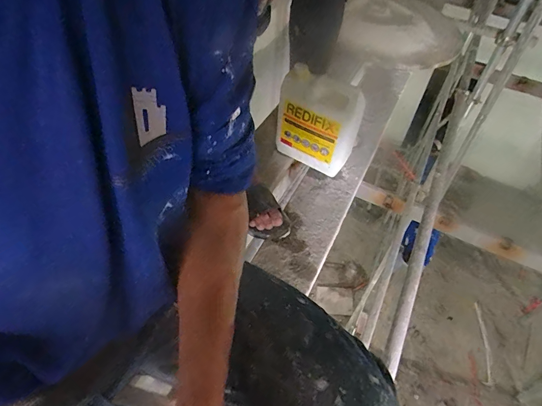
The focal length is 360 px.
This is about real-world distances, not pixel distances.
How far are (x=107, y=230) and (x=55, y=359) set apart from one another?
0.151m

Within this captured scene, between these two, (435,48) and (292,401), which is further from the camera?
(435,48)

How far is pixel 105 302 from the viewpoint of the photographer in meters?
0.306

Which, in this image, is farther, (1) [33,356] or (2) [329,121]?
(2) [329,121]

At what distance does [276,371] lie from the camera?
0.341 metres

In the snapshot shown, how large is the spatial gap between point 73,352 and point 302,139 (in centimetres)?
78.0

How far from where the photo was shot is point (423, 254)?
4.436 ft

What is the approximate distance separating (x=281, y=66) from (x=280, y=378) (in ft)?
2.502

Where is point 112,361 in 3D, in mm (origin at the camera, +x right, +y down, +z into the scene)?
(-162, 162, 368)

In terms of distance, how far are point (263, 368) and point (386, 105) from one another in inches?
46.70

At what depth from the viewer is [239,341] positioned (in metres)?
0.370

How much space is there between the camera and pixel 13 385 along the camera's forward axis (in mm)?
310

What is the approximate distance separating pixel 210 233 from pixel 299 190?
0.678m

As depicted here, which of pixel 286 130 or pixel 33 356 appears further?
pixel 286 130

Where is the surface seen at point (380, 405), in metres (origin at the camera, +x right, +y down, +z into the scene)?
(0.098, 0.181, 0.323)

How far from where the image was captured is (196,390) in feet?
0.929

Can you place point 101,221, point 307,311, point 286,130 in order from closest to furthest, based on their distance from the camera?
point 101,221 < point 307,311 < point 286,130

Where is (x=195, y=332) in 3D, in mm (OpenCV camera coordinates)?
(-67, 115, 320)

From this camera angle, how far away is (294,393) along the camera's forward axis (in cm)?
32.8

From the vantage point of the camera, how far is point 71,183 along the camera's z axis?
21.7cm

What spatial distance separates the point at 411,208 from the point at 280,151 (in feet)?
6.197

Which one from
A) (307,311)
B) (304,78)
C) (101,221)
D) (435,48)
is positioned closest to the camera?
(101,221)

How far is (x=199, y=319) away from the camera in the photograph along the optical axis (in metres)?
0.326
